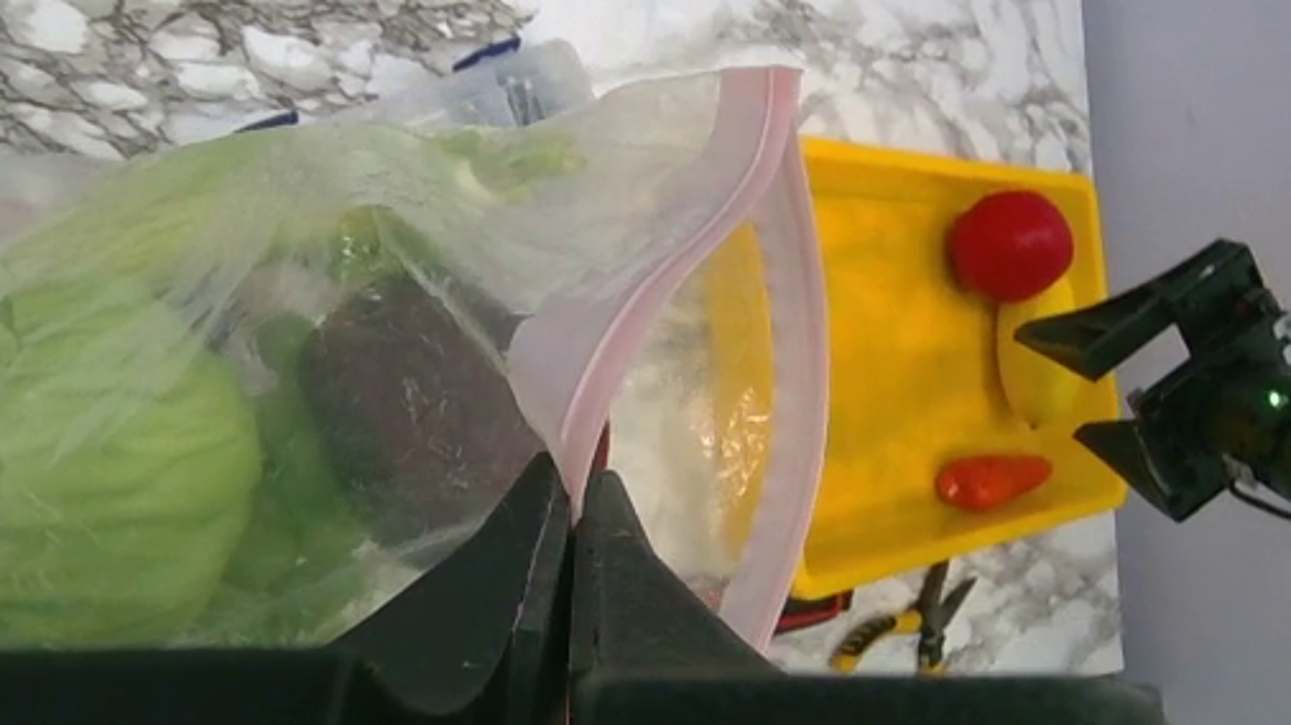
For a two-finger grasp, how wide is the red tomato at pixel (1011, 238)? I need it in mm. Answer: Somewhere near 77 millimetres.
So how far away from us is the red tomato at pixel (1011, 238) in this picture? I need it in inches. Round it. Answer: 26 inches, roughly.
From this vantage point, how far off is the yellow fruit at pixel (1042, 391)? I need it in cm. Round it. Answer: 72 centimetres, roughly.
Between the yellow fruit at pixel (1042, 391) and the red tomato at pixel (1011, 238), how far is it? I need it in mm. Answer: About 123 millimetres.
